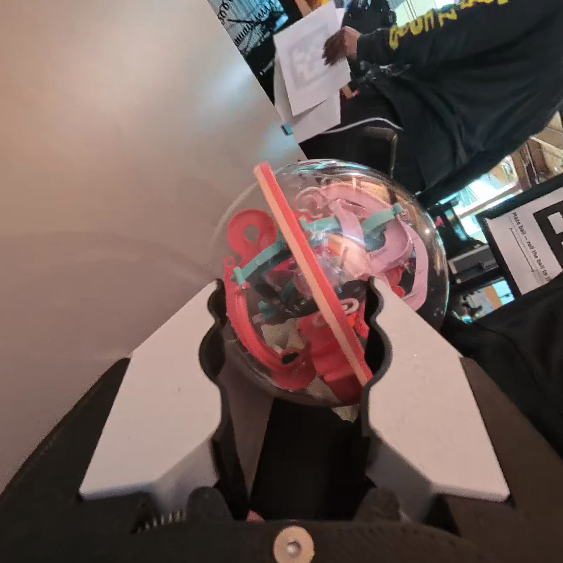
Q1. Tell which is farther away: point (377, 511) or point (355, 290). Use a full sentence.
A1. Of the two, point (377, 511) and point (355, 290), the farther is point (355, 290).

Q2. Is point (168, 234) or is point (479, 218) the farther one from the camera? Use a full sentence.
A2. Of point (168, 234) and point (479, 218), the more distant from the viewpoint is point (479, 218).

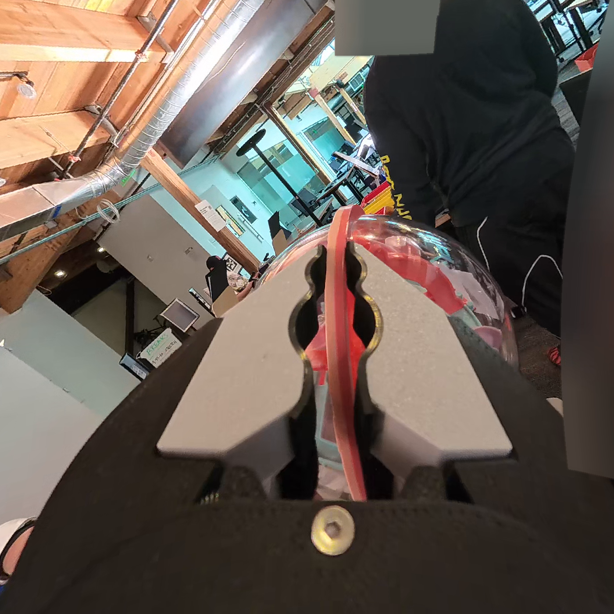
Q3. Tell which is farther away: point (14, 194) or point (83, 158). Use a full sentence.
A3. Of the two, point (14, 194) and point (83, 158), the farther is point (83, 158).

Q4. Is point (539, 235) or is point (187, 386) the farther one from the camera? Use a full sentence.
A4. Of point (539, 235) and point (187, 386), the more distant from the viewpoint is point (539, 235).

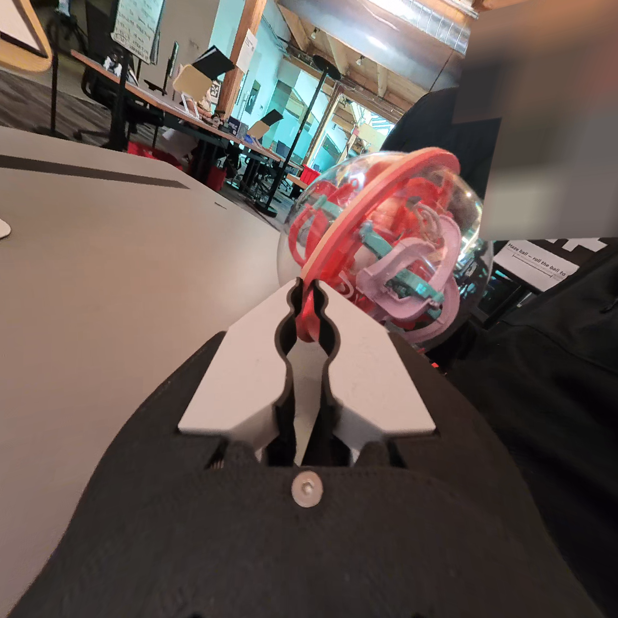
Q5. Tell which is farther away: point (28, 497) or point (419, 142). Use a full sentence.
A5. Of the two, point (28, 497) and point (419, 142), the farther is point (419, 142).

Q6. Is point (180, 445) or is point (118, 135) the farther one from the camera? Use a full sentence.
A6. Of point (180, 445) and point (118, 135), the more distant from the viewpoint is point (118, 135).

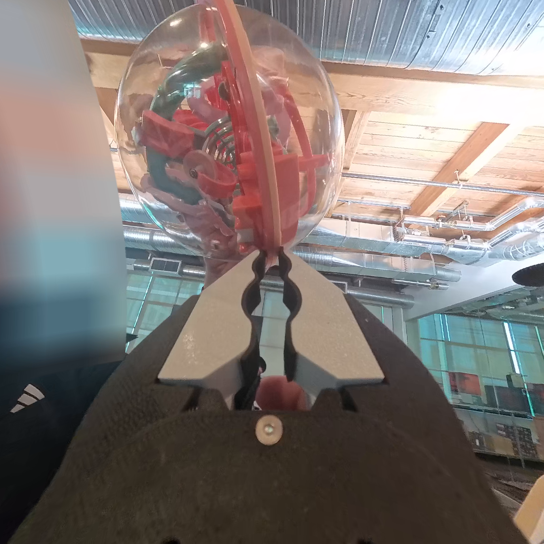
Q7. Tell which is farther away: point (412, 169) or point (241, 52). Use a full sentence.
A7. Of the two, point (412, 169) and point (241, 52), the farther is point (412, 169).

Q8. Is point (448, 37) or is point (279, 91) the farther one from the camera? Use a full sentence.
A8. Of point (448, 37) and point (279, 91), the more distant from the viewpoint is point (448, 37).

